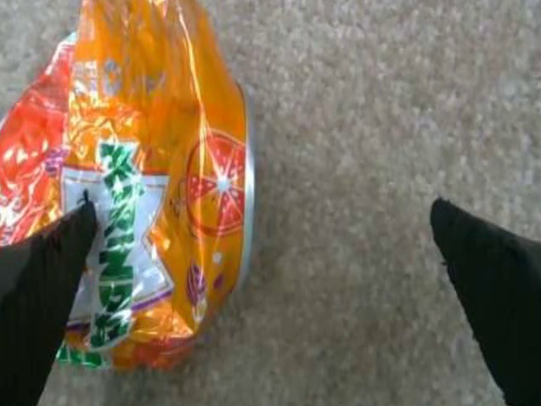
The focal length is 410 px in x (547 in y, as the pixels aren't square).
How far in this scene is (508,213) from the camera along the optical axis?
0.463ft

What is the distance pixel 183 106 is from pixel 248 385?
0.211 feet

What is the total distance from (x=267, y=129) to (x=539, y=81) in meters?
0.099

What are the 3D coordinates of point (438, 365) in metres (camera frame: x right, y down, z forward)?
(0.049, 0.036, 0.126)

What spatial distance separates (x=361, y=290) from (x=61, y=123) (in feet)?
0.330

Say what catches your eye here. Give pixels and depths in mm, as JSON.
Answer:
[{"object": "wrapper", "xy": [156, 166], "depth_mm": 110}]

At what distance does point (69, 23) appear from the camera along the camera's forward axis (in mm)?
166

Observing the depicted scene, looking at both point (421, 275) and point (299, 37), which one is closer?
point (421, 275)

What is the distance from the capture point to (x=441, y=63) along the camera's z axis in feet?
0.523

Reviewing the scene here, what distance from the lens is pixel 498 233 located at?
0.334 feet

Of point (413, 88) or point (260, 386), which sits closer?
point (260, 386)

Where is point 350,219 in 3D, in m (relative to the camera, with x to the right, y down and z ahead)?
(0.026, 0.004, 0.140)

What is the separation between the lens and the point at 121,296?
0.108 m

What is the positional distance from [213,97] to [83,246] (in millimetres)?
47

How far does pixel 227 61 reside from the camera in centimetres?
16.0

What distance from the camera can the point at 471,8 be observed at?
167 mm

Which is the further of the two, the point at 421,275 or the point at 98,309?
the point at 421,275

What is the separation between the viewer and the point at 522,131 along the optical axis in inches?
5.94
